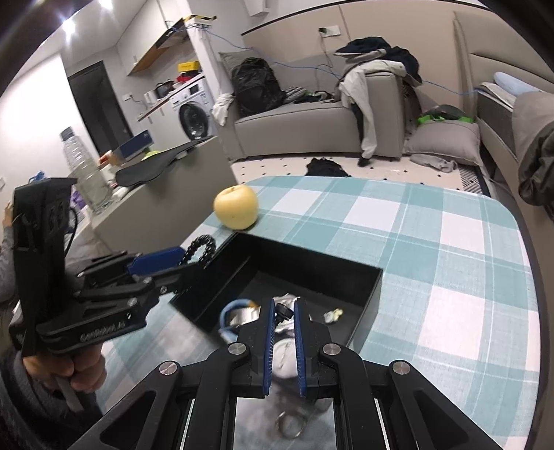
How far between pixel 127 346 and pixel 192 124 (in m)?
2.33

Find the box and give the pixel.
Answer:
(370, 285)

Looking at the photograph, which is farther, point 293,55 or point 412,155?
point 293,55

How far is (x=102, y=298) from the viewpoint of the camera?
11.5 centimetres

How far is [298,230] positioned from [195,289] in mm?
184

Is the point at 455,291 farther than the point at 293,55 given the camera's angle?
No

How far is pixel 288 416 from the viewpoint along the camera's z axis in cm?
14.9

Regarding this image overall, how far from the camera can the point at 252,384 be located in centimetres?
6.2

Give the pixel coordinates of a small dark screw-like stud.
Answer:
(282,314)

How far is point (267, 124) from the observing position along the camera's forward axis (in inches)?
56.44

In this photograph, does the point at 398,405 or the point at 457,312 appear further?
the point at 457,312

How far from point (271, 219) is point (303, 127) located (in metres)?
1.11

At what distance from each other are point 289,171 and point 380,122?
0.63m

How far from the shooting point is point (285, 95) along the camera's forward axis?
1.49m

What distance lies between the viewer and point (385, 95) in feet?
3.06

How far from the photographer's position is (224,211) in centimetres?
35.8

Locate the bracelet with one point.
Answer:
(201, 247)

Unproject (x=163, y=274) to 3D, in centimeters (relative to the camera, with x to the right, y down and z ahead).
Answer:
(-8.5, 3.5, 15.1)

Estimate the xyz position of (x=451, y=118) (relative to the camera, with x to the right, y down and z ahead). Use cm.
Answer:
(107.6, -70.9, 98.7)

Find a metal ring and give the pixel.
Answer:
(289, 426)

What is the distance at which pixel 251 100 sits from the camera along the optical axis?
145.0 cm
